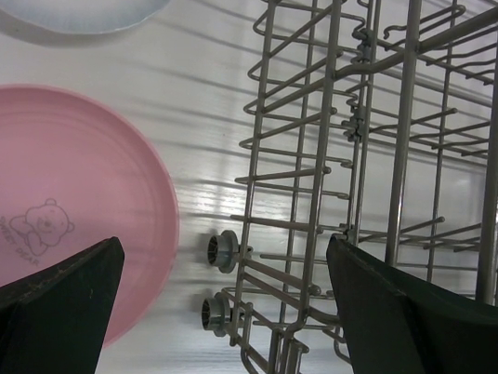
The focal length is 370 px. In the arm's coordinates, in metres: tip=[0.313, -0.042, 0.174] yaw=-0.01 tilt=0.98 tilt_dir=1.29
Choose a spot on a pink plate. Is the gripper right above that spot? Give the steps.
Pink plate: pixel (41, 181)
Where the gripper would land: (159, 235)
Gap right in the picture ~ -0.086 m
Gap up in the picture ~ 0.041 m
Picture right, in the arm's axes = (cos(yaw), sin(yaw)) = (cos(-0.01), sin(-0.01)) = (1.000, -0.010)
Picture up, in the arm's axes = (-sin(yaw), cos(yaw)) = (0.010, 1.000)
Move = gap right * picture right + gap up * picture up = -0.086 * (1.000, -0.010) + 0.041 * (0.010, 1.000) = (-0.086, 0.042) m
New position = tip + move = (0.313, -0.042) + (-0.086, 0.042) = (0.227, 0.000) m
Distance to move = sqrt((-0.086)**2 + 0.042**2) = 0.096 m
Lined up (within 0.02 m)? 0.096 >= 0.02, so no
